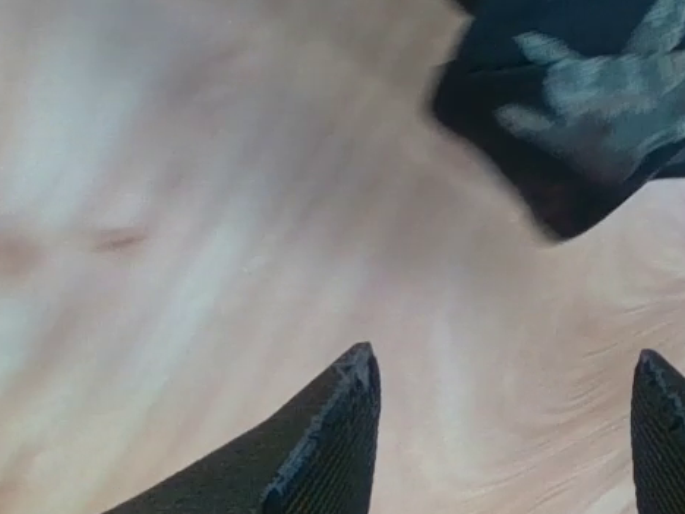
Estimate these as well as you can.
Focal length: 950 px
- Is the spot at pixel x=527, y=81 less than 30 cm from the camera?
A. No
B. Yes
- B
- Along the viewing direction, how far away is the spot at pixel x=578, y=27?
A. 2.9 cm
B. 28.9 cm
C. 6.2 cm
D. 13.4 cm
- D
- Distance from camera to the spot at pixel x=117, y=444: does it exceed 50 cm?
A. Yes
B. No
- B
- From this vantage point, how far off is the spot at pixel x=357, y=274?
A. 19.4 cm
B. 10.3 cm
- A
